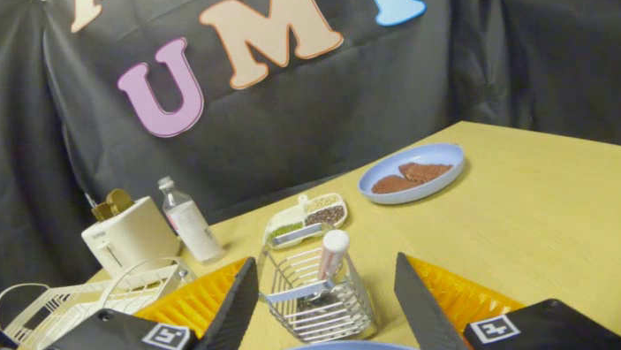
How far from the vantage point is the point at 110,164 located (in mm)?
892

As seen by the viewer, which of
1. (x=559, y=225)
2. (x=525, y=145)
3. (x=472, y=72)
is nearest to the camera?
(x=559, y=225)

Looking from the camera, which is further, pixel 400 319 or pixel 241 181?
pixel 241 181

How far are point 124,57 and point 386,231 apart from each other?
41.11 inches

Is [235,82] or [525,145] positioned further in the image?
[235,82]

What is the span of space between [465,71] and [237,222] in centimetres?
80.2

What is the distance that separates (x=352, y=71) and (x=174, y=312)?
815mm

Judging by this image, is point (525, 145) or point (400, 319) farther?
point (525, 145)

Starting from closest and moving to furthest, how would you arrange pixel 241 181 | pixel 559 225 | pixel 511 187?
pixel 559 225
pixel 511 187
pixel 241 181

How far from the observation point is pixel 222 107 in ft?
2.774

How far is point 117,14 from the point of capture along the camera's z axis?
2.454 ft

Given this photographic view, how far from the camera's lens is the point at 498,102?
709mm

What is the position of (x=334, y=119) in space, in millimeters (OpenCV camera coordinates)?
(69, -185, 830)

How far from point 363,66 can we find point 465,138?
0.384 m

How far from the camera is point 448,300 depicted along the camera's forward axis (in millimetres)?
99

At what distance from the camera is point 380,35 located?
0.730 metres

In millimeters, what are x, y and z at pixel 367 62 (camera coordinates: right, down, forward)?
(161, -371, 764)

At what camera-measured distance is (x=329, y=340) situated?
0.208 meters

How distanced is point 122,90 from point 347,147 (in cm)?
82.3

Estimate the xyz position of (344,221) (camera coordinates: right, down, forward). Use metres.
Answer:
(0.056, 0.089, 0.475)

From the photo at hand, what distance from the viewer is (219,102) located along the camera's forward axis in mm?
842

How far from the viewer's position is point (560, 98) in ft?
1.978

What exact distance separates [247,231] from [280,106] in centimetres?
43.2
